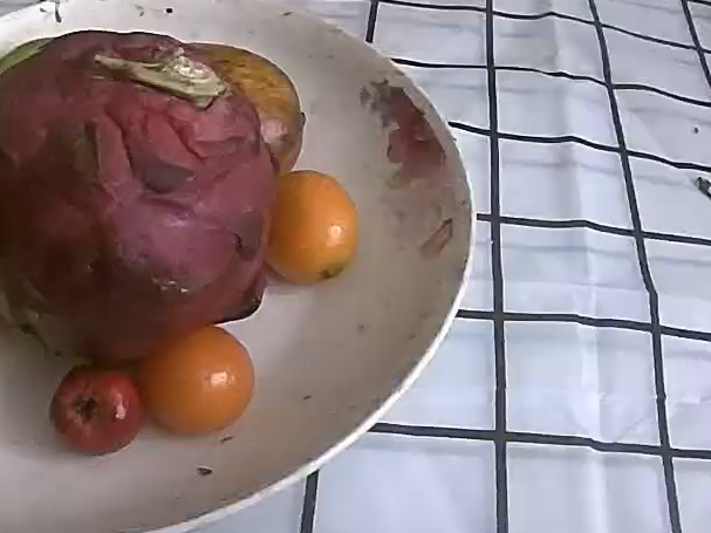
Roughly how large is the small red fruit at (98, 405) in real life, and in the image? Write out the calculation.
Physical span ≈ 2.0 cm
Edges: (98, 369), (98, 455)
Span in pixels = 455 - 369 = 86 px
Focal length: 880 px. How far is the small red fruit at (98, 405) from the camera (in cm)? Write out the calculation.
Distance = focal length · physical span / span in pixels = 880 · 2.0 / 86 = 20.5 cm
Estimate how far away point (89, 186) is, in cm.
16.1
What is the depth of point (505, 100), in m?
0.31
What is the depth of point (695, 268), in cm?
26.6
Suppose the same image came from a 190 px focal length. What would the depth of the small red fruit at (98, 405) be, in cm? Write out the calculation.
Distance = focal length · physical span / span in pixels = 190 · 2.0 / 86 = 4.4 cm
